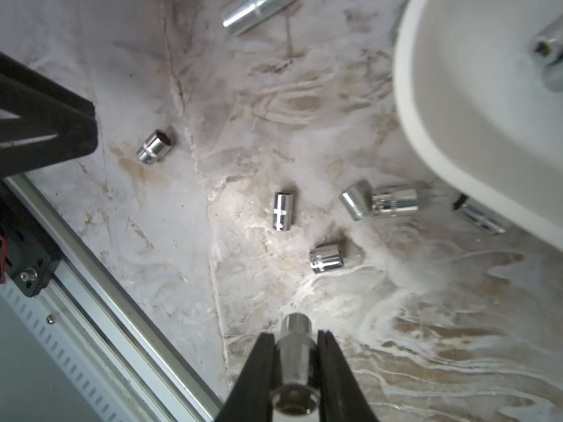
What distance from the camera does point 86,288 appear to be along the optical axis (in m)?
0.261

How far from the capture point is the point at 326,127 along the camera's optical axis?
0.160m

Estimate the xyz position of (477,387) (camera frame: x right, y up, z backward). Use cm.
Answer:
(13.6, -11.4, -15.5)

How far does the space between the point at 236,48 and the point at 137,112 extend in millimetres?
99

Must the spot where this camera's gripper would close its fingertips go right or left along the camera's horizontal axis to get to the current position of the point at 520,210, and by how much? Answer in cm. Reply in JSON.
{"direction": "right", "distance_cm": 7.9}

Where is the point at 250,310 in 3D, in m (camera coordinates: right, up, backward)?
(-0.025, -0.078, -0.202)

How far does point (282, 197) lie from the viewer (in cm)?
16.5

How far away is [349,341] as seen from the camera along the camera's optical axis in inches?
7.04

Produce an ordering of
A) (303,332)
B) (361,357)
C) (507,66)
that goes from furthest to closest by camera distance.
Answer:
(361,357) > (507,66) > (303,332)

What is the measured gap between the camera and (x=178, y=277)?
0.721 feet

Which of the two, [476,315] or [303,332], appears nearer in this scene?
[303,332]

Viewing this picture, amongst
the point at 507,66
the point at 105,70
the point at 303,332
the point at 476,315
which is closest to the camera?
the point at 303,332

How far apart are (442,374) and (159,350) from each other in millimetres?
249

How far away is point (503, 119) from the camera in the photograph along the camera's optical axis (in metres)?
0.126

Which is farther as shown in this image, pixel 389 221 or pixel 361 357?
pixel 361 357

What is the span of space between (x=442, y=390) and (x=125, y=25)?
0.352m

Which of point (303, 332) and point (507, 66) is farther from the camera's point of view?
point (507, 66)

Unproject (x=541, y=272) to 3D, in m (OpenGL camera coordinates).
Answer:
(0.158, -0.035, -0.133)

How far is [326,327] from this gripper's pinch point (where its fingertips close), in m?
0.098

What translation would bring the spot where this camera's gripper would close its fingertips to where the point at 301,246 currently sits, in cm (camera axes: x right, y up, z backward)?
(0.9, 2.5, -8.4)

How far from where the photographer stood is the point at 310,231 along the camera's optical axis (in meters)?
0.175

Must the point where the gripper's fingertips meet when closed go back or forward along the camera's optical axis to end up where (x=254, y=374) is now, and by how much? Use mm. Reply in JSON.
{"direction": "back", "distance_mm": 24}

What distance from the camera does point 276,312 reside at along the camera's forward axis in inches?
7.66

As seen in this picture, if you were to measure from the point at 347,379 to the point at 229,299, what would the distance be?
0.509ft

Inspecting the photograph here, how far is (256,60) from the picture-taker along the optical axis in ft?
0.550

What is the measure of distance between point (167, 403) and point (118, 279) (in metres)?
0.128

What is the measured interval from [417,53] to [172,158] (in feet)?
0.601
